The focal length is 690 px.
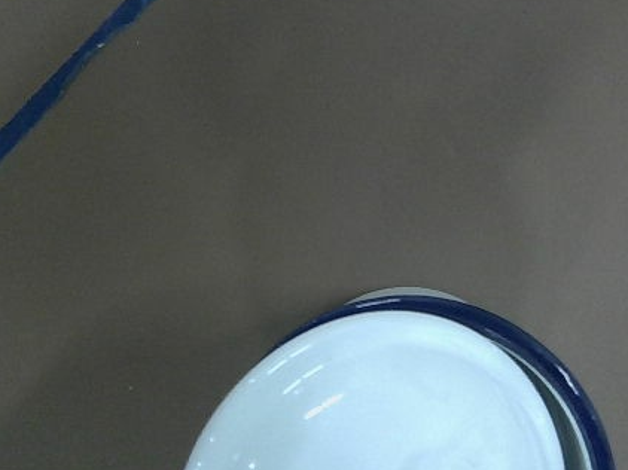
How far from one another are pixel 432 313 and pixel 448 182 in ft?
0.279

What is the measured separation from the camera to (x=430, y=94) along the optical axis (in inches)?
10.96

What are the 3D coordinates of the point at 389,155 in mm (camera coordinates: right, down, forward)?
(31, -33, 281)

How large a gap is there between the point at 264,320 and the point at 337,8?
5.20 inches

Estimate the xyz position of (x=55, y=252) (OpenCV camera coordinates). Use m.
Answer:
(-0.108, 0.007, 0.299)

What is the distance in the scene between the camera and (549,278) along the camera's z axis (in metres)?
0.273

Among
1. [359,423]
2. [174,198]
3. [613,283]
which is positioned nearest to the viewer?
[359,423]

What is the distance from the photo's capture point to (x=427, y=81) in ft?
0.913

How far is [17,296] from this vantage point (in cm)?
30.2

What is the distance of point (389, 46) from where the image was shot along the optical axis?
0.280m

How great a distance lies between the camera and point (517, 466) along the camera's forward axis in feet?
0.560

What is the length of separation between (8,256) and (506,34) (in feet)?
0.746

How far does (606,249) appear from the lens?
27.0 centimetres

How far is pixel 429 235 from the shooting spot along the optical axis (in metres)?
0.279

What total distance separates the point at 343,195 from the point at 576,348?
0.369ft

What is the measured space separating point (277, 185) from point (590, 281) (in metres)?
0.132

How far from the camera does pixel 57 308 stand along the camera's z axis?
0.300 m

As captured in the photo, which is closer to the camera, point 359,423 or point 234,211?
point 359,423

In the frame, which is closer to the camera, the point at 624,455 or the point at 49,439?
the point at 624,455

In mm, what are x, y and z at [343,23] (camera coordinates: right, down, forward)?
(12, -87, 282)

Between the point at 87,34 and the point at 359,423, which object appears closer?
the point at 359,423

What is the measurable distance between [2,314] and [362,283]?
153 millimetres

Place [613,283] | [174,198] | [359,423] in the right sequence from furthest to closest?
[174,198], [613,283], [359,423]
